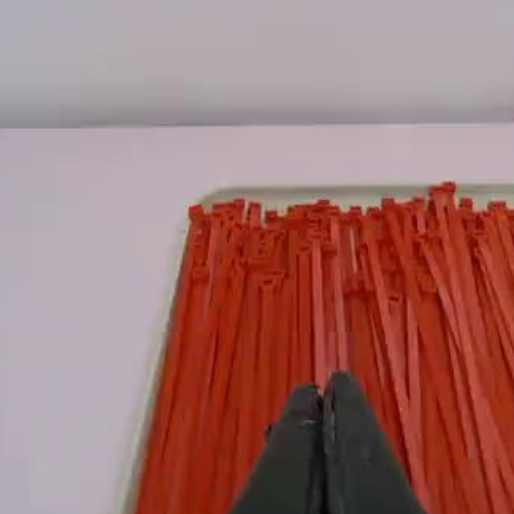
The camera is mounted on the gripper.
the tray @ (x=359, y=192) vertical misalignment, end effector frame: Down 0.134 meters.
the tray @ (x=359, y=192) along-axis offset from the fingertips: 0.339 meters.
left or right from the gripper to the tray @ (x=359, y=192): Right.
